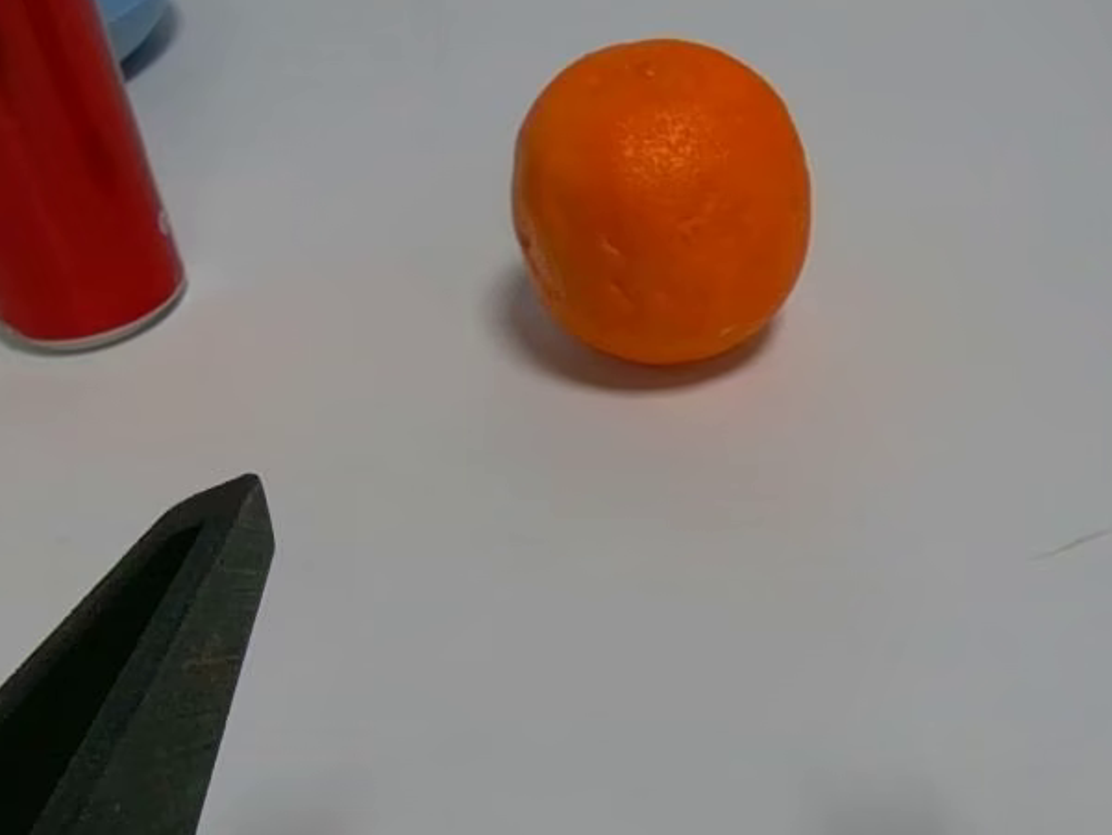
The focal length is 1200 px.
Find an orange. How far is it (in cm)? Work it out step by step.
Pixel: (655, 156)
Endpoints: (661, 39), (661, 363)
Size in the image = 363 - 39 = 324 px
Physical size ≈ 7.5 cm
Distance = focal length · physical size / size in the image = 1200 · 7.5 / 324 = 27.8 cm
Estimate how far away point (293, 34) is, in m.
0.515
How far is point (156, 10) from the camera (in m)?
0.492
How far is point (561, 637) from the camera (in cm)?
24.9
